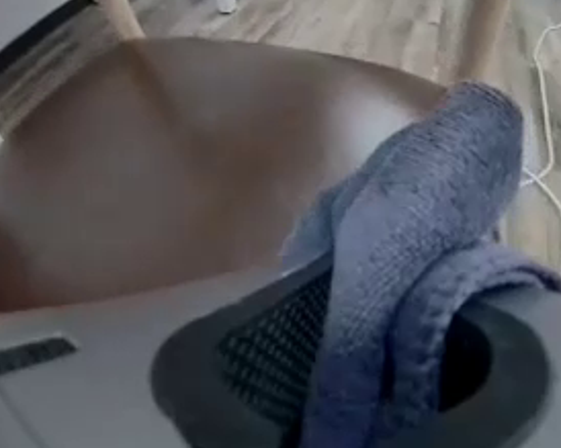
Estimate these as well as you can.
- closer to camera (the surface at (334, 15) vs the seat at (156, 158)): The seat at (156, 158).
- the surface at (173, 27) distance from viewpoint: 105.5cm.
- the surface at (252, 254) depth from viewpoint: 15.9cm.
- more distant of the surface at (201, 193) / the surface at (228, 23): The surface at (228, 23).
